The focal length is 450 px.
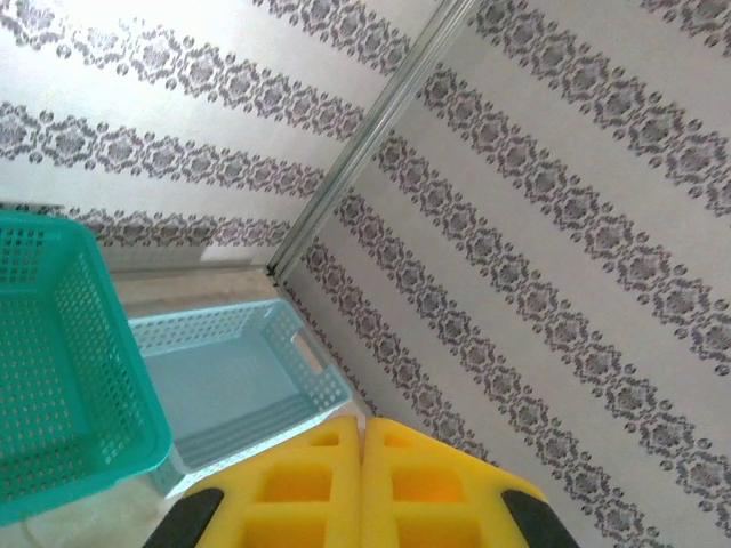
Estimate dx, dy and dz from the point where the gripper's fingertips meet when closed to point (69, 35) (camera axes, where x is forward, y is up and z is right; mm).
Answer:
(354, 278, -292)

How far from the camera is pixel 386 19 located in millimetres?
668

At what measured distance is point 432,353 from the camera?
791mm

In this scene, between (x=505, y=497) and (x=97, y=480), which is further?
(x=97, y=480)

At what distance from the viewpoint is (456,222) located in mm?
748

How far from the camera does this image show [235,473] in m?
0.069

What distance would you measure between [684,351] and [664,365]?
0.031 meters

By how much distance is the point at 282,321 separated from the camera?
2.458 ft

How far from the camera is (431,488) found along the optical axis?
73 mm

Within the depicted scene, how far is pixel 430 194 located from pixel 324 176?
21.5cm

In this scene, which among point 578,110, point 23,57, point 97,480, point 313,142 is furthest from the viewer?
point 313,142

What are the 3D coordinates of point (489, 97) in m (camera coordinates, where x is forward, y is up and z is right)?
(0.699, 0.282, 0.206)

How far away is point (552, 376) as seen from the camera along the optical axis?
67.1 centimetres

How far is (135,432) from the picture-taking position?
0.460 meters

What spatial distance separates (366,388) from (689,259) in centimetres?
56.7

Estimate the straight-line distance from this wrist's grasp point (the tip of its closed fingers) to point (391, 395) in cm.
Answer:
78.0

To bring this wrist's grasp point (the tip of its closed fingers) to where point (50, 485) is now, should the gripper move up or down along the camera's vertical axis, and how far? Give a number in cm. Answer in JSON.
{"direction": "down", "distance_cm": 17.5}

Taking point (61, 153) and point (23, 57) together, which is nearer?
point (23, 57)

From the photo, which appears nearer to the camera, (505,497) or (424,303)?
(505,497)

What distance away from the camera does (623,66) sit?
1.931ft

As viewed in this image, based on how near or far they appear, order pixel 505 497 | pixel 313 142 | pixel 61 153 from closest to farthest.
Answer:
pixel 505 497 < pixel 61 153 < pixel 313 142

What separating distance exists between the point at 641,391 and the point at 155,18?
0.754 meters

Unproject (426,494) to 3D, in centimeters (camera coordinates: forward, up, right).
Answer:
(7.4, -3.6, 1.1)

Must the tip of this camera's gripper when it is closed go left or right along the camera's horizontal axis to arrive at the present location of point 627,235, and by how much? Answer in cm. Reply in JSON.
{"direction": "right", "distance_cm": 36.2}

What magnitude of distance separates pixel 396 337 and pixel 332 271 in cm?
19.2

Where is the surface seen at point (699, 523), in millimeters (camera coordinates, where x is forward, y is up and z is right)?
(573, -316, 440)

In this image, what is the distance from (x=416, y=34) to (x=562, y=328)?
0.518 meters
